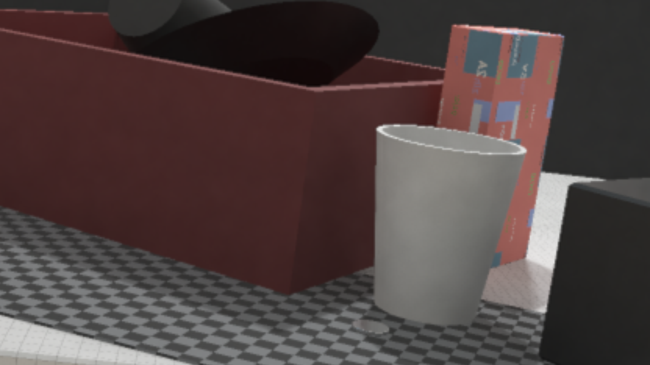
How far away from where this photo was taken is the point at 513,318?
2.209 feet

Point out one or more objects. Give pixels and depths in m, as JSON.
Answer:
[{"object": "cup", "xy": [439, 219], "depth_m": 0.621}]

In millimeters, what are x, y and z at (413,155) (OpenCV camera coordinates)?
(48, -15, 617)

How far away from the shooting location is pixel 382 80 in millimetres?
935

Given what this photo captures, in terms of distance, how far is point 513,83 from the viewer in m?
0.756

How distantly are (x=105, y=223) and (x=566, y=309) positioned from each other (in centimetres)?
29.7

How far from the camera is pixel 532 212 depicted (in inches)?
32.63

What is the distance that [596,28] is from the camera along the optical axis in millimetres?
1227

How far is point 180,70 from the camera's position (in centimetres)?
67.9

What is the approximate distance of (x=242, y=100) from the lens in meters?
0.658

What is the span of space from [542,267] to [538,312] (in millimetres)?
128

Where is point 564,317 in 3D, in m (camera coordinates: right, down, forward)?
(0.123, 0.070, 0.593)

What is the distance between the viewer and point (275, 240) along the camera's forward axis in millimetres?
657

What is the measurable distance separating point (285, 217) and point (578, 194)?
0.547 feet

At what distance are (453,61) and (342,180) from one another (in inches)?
4.95
